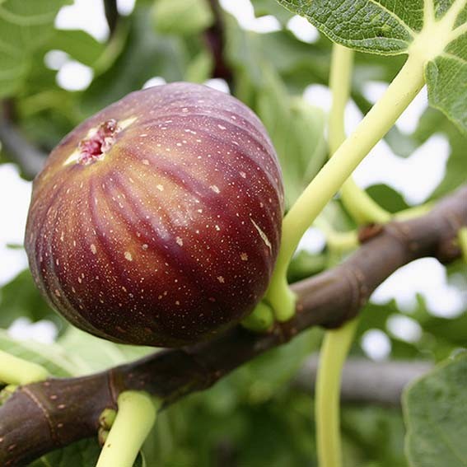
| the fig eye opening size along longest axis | 10 millimetres. |
